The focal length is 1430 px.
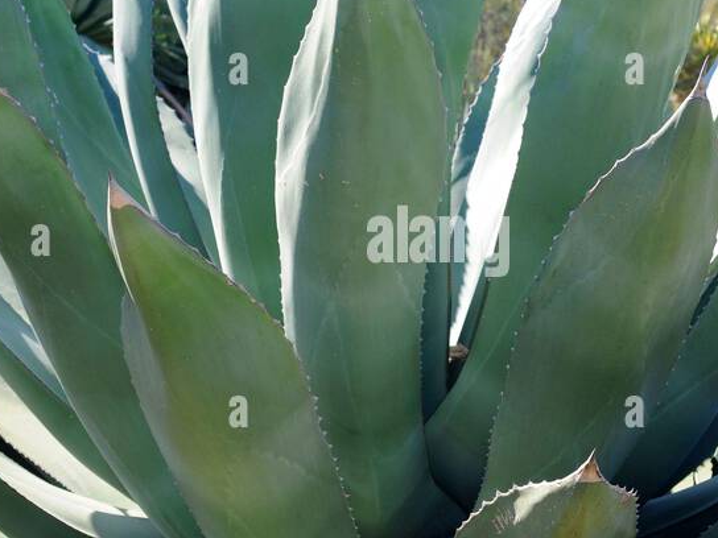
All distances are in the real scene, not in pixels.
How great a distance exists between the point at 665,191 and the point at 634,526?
32cm

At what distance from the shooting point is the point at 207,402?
1325 millimetres

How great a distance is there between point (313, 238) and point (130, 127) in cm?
63

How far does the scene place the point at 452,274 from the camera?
1.89 meters

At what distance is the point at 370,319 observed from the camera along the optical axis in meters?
1.51

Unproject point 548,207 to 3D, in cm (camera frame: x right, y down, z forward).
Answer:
(22, -7, 167)

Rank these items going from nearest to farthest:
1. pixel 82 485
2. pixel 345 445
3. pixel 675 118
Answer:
pixel 675 118 → pixel 345 445 → pixel 82 485

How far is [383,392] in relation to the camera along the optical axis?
154 centimetres

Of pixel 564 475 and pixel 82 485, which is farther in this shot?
pixel 82 485

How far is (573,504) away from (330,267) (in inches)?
15.7

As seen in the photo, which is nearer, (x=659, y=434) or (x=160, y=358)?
(x=160, y=358)

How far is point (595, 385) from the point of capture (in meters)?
1.46

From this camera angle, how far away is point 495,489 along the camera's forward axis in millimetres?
1502

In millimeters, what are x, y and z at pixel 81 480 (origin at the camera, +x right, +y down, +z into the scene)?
(-385, 295, 2005)

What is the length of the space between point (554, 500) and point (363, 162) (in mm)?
408

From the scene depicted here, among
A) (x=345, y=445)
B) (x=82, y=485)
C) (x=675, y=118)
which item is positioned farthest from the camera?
(x=82, y=485)

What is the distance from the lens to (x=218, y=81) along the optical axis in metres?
1.78

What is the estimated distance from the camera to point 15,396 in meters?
2.04

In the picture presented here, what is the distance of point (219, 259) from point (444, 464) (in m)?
0.42

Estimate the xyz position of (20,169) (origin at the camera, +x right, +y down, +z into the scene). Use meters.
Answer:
(-0.36, -0.11, 1.55)

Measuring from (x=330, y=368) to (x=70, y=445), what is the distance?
1.60ft

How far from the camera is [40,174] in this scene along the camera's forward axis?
1.55 meters

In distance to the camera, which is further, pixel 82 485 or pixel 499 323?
pixel 82 485
